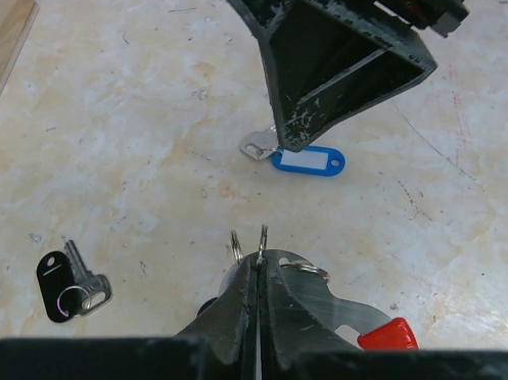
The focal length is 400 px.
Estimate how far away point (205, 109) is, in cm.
29.5
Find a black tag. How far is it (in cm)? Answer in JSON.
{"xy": [55, 279], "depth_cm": 24.5}
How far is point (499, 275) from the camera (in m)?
0.220
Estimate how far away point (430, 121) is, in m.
0.269
